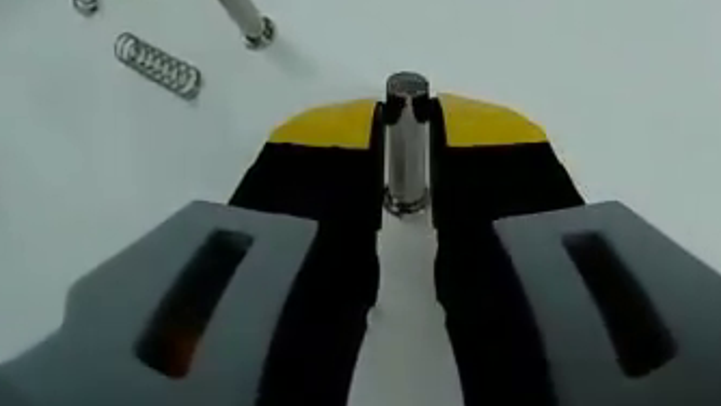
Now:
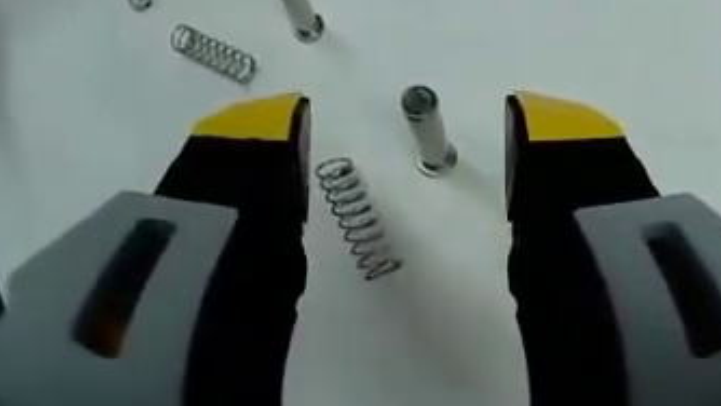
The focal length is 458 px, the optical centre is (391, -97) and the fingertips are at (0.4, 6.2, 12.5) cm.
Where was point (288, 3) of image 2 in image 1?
[229, 8]
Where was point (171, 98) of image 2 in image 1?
[120, 112]
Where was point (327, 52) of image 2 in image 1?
[278, 58]
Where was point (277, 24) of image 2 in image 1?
[225, 30]
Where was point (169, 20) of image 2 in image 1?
[113, 27]
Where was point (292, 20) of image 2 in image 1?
[239, 25]
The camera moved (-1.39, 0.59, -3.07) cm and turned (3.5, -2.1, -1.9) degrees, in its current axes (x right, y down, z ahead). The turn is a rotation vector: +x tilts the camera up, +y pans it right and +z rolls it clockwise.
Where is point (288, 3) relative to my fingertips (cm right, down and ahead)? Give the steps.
Match in image 1: (229, 8)
Lens distortion: too large to triangulate
Depth ≈ 21.2 cm
Right of the camera ≈ -4.9 cm
Down from the camera ≈ 4.8 cm
From the fingertips = (right, down, depth) − fingertips = (-4.9, 4.8, 21.2) − (0.4, 6.2, 12.5) = (-5.3, -1.4, 8.7) cm
If I closed now, would that point be between the fingertips? no
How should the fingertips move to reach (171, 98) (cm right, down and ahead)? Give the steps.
Match in image 1: (120, 112)
Lens distortion: too large to triangulate
Depth ≈ 20.5 cm
Right of the camera ≈ -11.5 cm
Down from the camera ≈ 10.3 cm
From the fingertips = (right, down, depth) − fingertips = (-11.5, 10.3, 20.5) − (0.4, 6.2, 12.5) = (-11.9, 4.1, 8.0) cm
If I closed now, would that point be between the fingertips? no
